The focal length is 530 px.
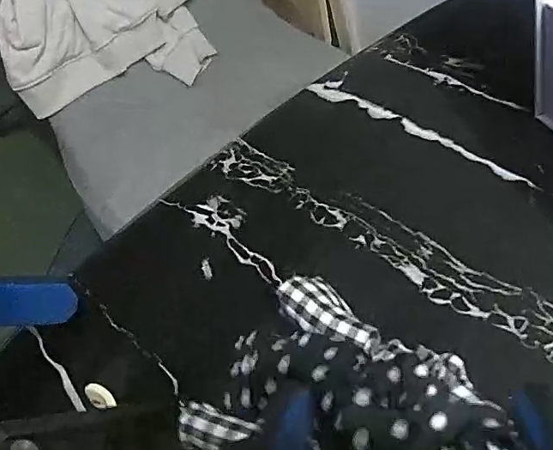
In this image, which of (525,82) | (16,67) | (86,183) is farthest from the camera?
(86,183)

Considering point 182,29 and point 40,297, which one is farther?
point 182,29

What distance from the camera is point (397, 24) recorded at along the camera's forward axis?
0.78 metres

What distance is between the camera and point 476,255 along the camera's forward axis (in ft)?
0.57

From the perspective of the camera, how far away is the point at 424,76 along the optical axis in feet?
0.85

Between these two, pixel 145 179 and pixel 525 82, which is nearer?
pixel 525 82

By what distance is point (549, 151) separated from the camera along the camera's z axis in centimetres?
19.7

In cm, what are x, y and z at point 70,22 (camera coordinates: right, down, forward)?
(-32.0, -29.5, 70.7)

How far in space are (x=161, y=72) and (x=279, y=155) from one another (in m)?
0.62

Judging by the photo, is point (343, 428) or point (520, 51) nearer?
point (343, 428)

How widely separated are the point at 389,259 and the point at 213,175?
104 millimetres

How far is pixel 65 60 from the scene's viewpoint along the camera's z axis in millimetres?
721

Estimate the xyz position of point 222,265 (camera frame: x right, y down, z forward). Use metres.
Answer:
(-0.022, 0.016, 0.210)

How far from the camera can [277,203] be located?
22.6cm

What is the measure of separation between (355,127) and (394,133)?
0.81 inches

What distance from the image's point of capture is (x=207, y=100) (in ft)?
2.69

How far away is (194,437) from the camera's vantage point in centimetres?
13.6

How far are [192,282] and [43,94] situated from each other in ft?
2.08

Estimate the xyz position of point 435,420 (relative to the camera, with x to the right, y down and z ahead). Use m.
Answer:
(0.031, 0.040, 0.099)

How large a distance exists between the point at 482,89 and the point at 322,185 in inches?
3.75

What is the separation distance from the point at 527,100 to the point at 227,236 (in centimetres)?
15.1

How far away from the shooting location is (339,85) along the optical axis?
0.28 m

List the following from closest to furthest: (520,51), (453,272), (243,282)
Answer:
(453,272)
(243,282)
(520,51)
